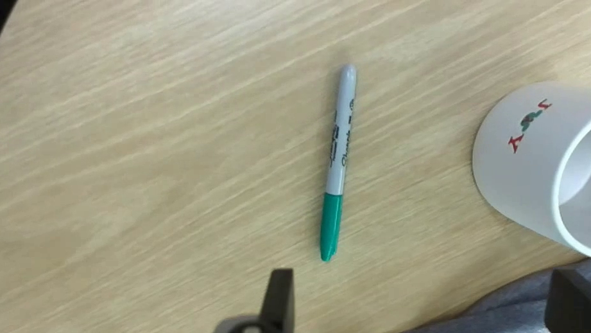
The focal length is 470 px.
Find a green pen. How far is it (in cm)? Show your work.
Pixel: (337, 161)
Endpoints: (326, 261), (348, 65)
Size in the image = √((348 - 326)² + (261 - 65)²) = 197 px
Actual size ≈ 13.5 cm
Depth = focal length × actual size / size in the image = 470 × 13.5 / 197 = 32.2 cm
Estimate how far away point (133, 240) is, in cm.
33.6
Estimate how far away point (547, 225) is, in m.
0.27
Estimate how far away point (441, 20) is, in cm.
30.8
